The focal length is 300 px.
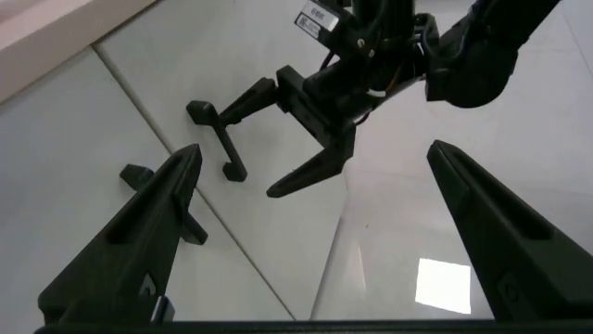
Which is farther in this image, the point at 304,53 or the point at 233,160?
the point at 304,53

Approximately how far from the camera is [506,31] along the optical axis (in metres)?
0.25

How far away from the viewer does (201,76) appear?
0.31 metres

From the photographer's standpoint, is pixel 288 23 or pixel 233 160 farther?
pixel 288 23

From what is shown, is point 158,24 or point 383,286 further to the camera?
point 383,286

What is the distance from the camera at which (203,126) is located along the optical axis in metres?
0.32

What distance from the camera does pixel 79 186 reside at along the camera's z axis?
0.21 m

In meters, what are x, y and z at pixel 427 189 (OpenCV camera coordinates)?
(0.413, 0.054, 0.944)

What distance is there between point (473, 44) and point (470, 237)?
0.23 metres

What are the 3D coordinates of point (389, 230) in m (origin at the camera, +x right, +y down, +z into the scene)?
(0.275, 0.171, 0.885)

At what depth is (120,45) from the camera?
0.744ft

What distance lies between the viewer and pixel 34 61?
172 millimetres

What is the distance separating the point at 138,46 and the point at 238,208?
21.7 cm

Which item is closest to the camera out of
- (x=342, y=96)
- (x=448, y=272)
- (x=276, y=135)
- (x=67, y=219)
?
(x=67, y=219)

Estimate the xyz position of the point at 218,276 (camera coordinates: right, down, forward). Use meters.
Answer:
(-0.094, 0.126, 0.365)

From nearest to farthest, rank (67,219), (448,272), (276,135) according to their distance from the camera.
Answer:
(67,219) → (276,135) → (448,272)

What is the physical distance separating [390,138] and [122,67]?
101.1cm

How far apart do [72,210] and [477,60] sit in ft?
1.14

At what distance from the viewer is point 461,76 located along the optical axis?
0.907 feet

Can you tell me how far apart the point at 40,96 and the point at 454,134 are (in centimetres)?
111.3

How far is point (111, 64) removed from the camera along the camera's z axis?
0.22m

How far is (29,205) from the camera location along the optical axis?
0.609ft

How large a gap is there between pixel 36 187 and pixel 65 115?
0.163ft
